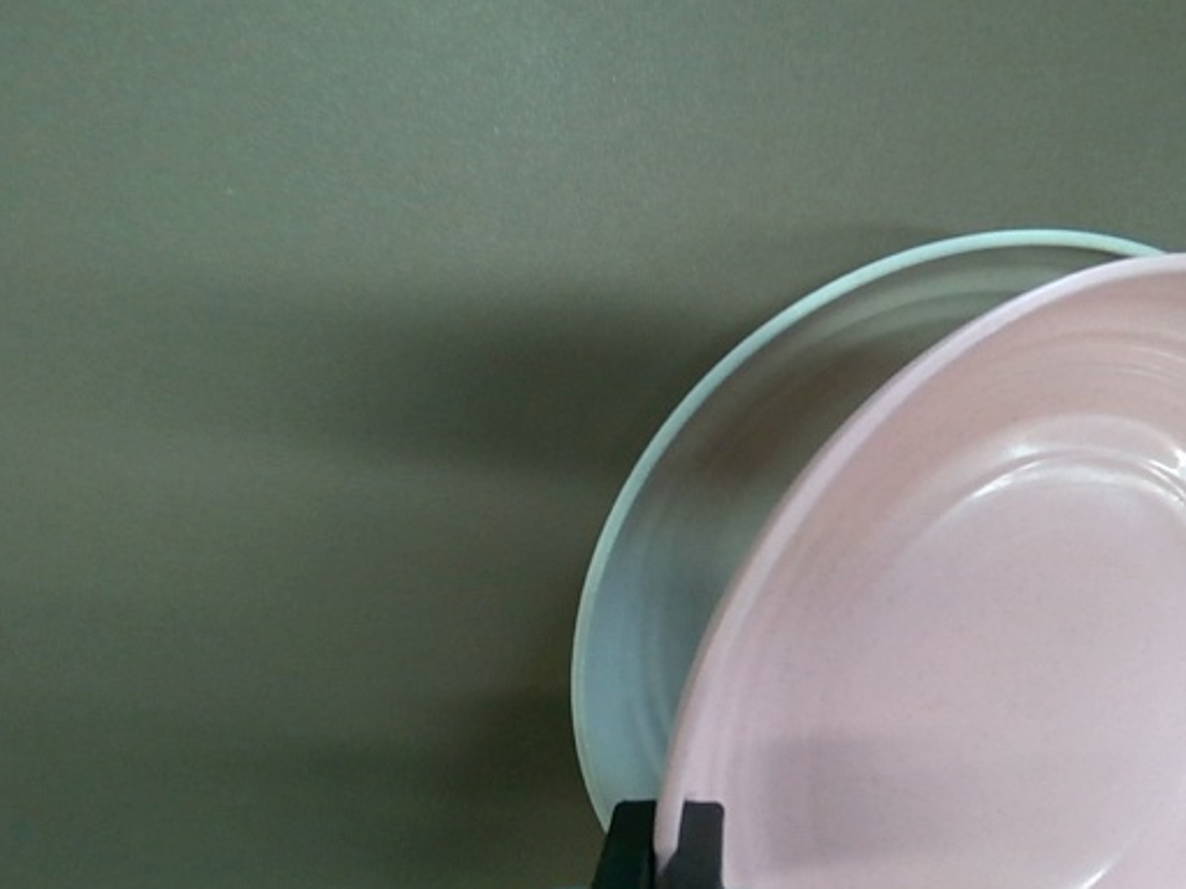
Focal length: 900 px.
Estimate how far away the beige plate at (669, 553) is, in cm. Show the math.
Physical span ~ 14.2 cm
Edge pixels: (571, 702), (1008, 230)
Apparent span = sqrt((1008 - 571)**2 + (702 - 230)**2) = 643 px
Distance = focal length * physical span / apparent span = 900 * 14.2 / 643 = 19.9 cm
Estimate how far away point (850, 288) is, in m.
0.194
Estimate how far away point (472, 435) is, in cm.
19.5
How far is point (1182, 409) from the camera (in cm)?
18.8
